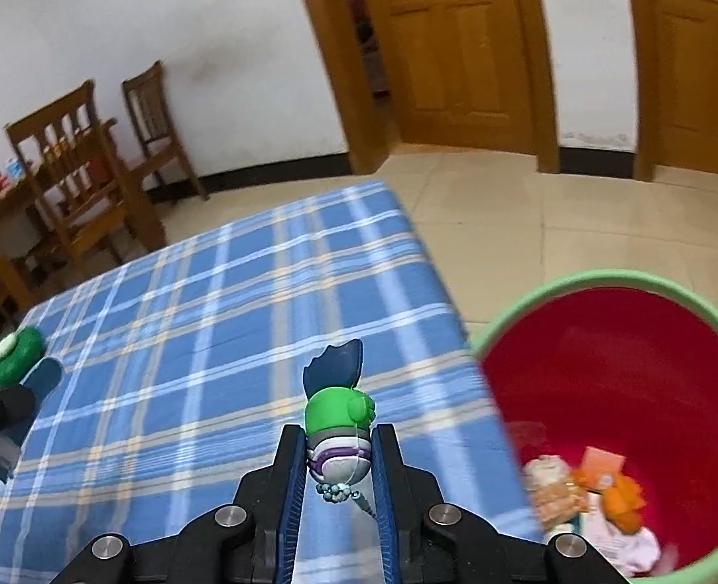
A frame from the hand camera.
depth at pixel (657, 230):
1.2 m
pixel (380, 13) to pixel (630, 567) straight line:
2.3 m
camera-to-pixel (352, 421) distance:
0.1 m
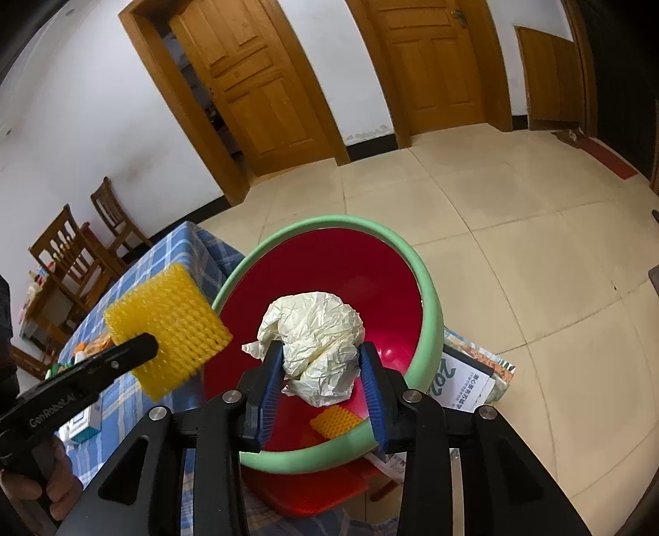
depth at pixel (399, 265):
0.2 m
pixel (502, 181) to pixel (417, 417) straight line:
1.4 m
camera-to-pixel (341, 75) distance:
1.2 m
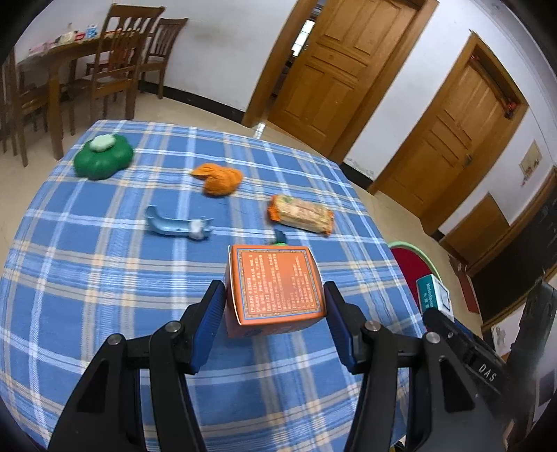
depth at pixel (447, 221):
1.8 m
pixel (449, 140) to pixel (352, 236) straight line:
2.2 m
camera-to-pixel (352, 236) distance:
0.3 m
